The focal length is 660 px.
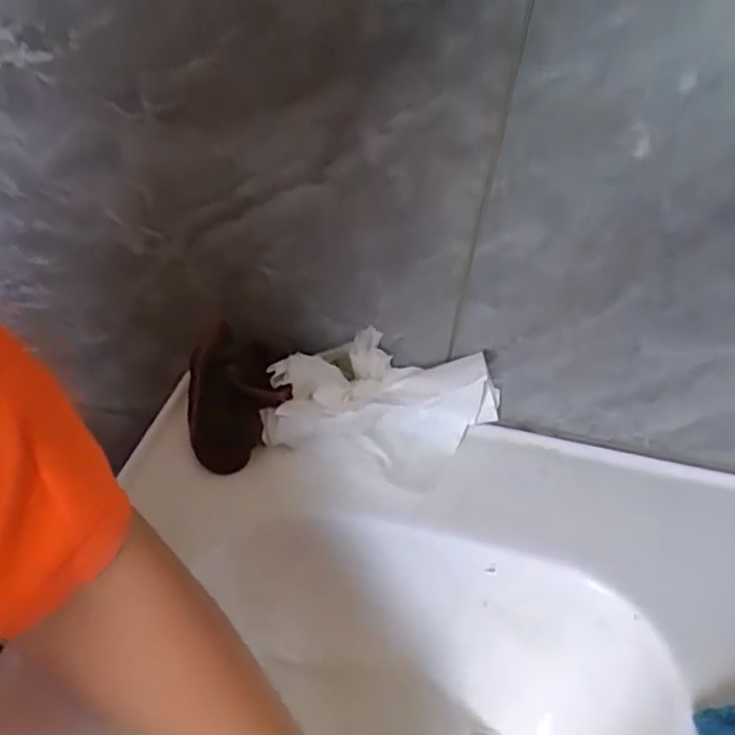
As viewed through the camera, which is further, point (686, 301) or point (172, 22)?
point (686, 301)

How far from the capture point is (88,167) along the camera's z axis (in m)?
0.465

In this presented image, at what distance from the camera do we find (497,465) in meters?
0.506

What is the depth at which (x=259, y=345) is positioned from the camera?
1.651ft

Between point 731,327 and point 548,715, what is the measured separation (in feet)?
0.932

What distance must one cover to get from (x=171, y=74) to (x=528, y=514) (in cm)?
38.6

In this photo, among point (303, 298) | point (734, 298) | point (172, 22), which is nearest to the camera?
point (172, 22)

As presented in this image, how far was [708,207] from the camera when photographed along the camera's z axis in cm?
38.7

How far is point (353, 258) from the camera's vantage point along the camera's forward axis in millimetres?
464

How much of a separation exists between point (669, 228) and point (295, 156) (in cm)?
23.8

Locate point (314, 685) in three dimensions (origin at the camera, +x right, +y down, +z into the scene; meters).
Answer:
(-0.036, 0.219, 0.457)

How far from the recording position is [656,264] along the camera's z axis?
0.418 meters

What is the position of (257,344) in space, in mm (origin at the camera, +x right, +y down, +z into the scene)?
(-83, -17, 504)

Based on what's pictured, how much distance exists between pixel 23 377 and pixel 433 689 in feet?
1.149

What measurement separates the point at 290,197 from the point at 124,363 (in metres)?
0.224

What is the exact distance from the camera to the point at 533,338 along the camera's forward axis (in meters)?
0.473

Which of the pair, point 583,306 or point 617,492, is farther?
point 617,492

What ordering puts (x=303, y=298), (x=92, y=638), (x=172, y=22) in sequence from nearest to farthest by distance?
1. (x=92, y=638)
2. (x=172, y=22)
3. (x=303, y=298)

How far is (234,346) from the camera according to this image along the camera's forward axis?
1.668 feet

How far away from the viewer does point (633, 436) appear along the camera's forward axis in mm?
505

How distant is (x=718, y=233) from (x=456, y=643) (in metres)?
0.316

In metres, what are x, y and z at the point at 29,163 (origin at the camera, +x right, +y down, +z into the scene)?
(-0.241, -0.145, 0.472)
